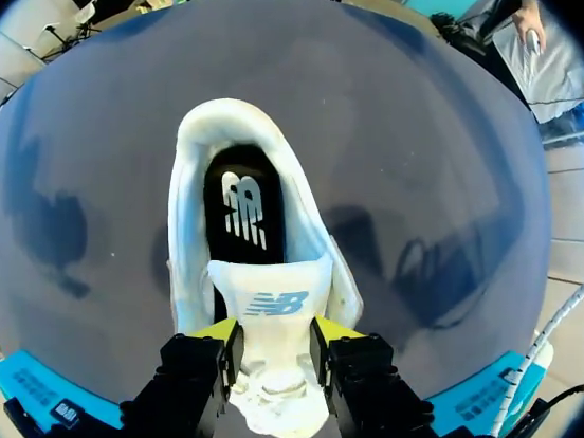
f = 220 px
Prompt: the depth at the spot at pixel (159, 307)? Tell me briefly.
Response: Estimated at 0.188 m.

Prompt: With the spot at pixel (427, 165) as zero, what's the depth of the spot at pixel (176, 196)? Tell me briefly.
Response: -0.114 m, approximately.

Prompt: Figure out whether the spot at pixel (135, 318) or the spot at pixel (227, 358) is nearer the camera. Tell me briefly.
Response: The spot at pixel (227, 358) is the nearer one.

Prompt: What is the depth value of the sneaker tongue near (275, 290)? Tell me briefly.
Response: The sneaker tongue near (275, 290) sits about 0.100 m away.

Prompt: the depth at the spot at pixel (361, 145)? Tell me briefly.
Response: Approximately 0.220 m.

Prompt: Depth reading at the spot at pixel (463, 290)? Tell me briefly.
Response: 0.234 m or so.

